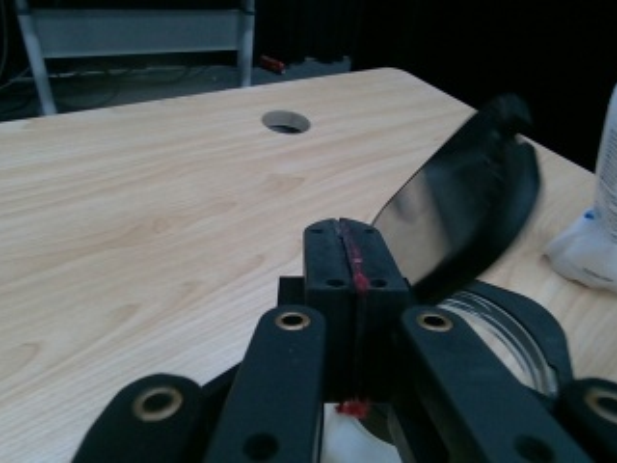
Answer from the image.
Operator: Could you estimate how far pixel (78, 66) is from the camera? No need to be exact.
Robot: About 149 cm.
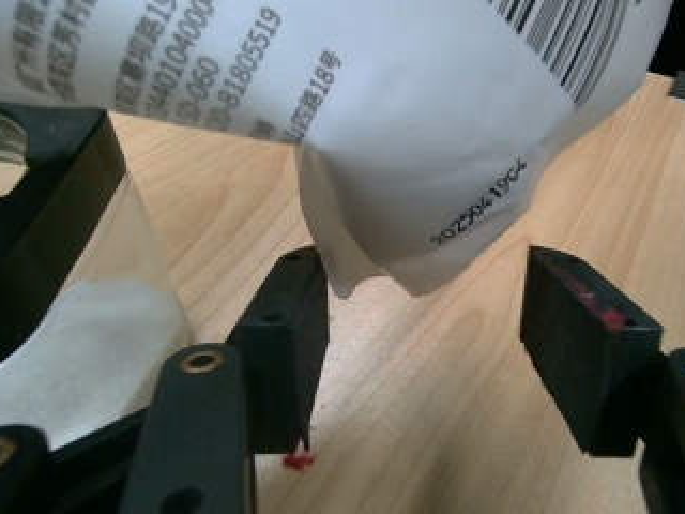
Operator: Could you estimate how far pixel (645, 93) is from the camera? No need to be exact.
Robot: About 30 cm.
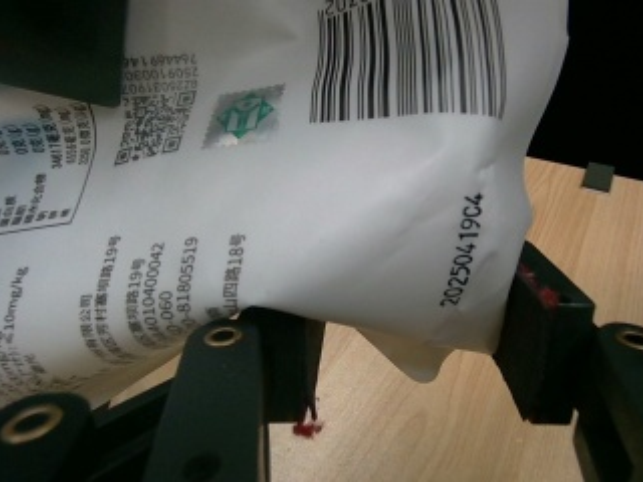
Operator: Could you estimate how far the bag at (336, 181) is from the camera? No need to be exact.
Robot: About 7 cm.
